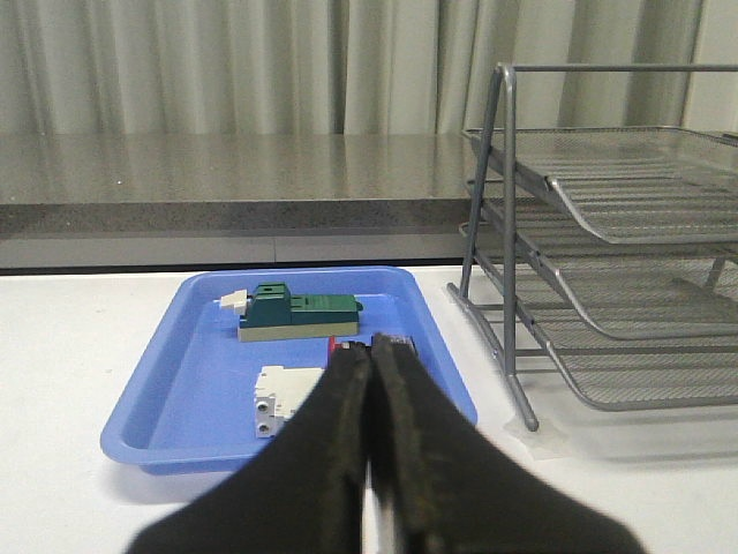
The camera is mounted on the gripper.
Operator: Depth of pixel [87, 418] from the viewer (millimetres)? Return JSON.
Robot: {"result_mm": 457}
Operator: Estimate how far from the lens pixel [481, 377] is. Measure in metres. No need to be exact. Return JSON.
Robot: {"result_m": 0.52}
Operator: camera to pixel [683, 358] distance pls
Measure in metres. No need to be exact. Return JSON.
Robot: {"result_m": 0.50}
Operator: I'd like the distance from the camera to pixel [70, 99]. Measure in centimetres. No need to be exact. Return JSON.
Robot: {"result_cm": 128}
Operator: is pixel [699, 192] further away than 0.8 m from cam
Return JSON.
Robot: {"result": false}
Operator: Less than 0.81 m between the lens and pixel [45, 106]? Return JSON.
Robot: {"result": false}
